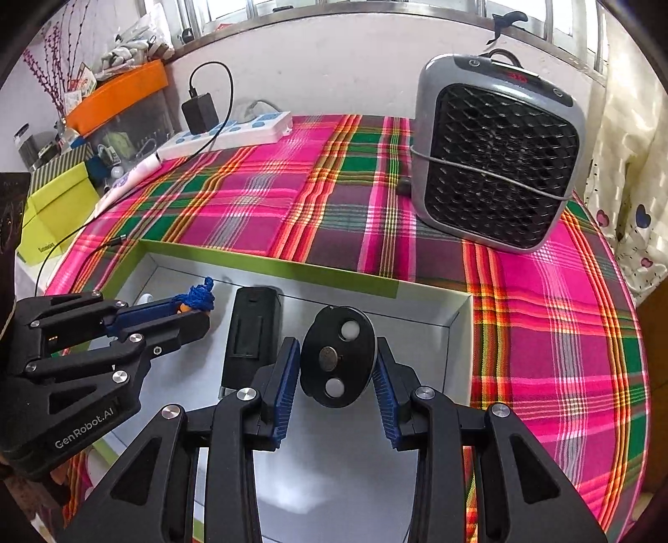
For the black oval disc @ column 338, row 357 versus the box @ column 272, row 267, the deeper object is the box.
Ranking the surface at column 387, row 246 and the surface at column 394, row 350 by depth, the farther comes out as the surface at column 387, row 246.
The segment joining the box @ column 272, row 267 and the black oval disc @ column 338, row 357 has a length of 6.3 centimetres.
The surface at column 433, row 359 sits 12.9 centimetres from the camera.
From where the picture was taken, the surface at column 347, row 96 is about 38.8 centimetres away.
